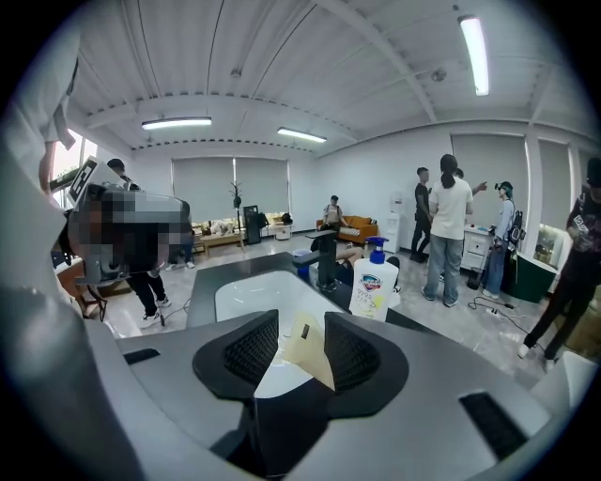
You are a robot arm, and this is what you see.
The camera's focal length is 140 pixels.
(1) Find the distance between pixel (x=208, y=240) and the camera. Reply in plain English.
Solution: It's 2.75 m away.
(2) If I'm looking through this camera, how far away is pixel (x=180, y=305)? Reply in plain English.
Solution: I'd estimate 1.34 m.
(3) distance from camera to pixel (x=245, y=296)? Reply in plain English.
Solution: Approximately 0.46 m.
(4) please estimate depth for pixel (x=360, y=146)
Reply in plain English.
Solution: Around 3.12 m.
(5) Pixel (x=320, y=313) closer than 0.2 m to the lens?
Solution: No.
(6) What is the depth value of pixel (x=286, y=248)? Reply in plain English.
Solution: It's roughly 3.42 m from the lens.
